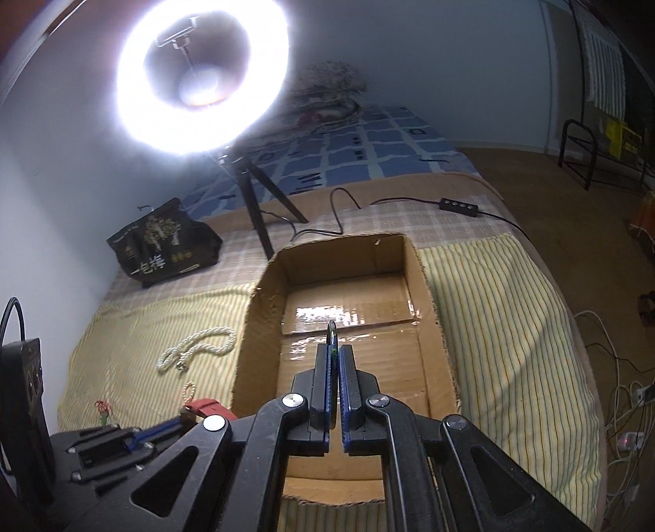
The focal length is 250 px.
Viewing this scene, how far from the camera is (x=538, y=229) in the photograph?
0.748 metres

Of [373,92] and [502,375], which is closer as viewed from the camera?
[502,375]

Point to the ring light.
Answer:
(201, 74)

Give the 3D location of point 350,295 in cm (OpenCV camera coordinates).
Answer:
(2.5, 1.4, 30.9)

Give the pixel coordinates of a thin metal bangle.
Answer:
(332, 330)

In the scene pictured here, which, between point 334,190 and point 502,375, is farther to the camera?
point 334,190

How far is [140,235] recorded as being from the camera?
0.385 meters

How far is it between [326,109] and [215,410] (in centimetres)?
111.0

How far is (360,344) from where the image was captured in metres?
0.264

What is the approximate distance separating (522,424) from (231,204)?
752mm

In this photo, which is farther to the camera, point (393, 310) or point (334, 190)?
point (334, 190)

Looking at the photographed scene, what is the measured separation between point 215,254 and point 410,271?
361 millimetres

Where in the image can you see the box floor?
[385, 351]

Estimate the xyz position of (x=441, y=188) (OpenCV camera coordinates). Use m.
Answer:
(0.222, -0.191, 0.442)

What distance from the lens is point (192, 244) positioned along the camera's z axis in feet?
1.335

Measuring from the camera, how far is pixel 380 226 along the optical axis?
397 millimetres

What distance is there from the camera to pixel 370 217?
420 mm

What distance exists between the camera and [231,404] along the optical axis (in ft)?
0.611

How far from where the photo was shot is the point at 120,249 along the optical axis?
15.68 inches

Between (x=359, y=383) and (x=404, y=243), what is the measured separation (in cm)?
22.6
